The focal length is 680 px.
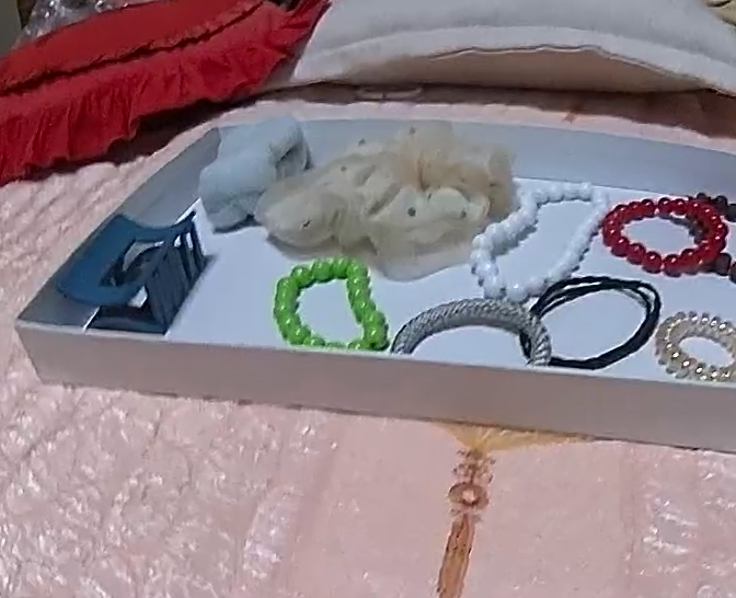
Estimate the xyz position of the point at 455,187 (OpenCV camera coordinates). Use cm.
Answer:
(4.1, -5.6, 33.2)

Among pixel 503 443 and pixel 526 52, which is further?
pixel 526 52

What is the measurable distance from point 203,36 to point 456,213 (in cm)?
30.7

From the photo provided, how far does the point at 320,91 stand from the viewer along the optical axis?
54.4 cm

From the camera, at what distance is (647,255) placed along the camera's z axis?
0.295 meters

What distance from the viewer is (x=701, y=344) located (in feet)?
0.826

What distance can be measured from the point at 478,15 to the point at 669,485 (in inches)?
15.35

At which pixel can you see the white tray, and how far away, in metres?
[453,390], 0.224 metres

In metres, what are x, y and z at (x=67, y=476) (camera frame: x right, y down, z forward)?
(-0.117, 0.059, 0.233)

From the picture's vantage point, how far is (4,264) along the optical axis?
38.8 cm

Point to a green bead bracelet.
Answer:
(328, 305)

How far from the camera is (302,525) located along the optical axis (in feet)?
0.665

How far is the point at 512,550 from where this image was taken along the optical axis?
0.608 feet

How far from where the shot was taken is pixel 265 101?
51.7 centimetres

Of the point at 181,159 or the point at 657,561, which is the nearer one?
the point at 657,561

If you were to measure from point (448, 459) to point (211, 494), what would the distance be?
8.1 centimetres

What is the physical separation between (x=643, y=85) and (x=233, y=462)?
1.335 feet

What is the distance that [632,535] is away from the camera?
18.3 cm

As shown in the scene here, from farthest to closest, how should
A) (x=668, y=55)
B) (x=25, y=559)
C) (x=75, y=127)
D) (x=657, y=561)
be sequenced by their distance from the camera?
(x=75, y=127)
(x=668, y=55)
(x=25, y=559)
(x=657, y=561)
